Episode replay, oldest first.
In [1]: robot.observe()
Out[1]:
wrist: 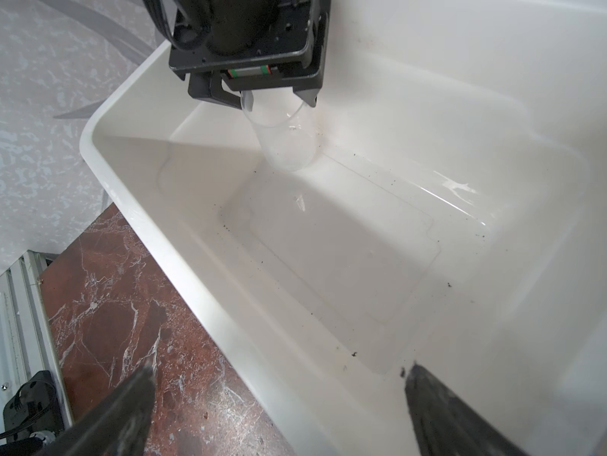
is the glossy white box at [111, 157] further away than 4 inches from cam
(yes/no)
yes
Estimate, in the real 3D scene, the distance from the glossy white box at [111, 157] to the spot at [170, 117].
2.9 inches
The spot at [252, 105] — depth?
9.6 inches
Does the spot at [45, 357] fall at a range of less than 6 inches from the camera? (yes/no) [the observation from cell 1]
no
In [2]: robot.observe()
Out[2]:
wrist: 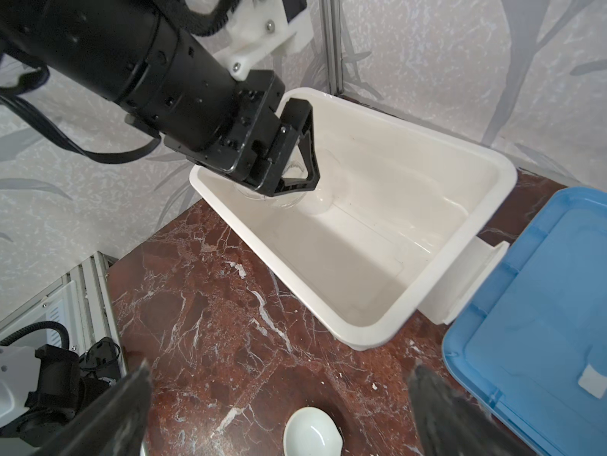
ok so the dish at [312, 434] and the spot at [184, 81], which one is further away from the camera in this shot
the dish at [312, 434]
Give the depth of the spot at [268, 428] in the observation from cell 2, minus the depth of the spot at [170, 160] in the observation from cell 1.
2.5 inches
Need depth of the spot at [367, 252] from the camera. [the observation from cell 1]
11.3 inches
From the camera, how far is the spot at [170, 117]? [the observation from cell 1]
9.6 inches
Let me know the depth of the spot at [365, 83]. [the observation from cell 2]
26.4 inches
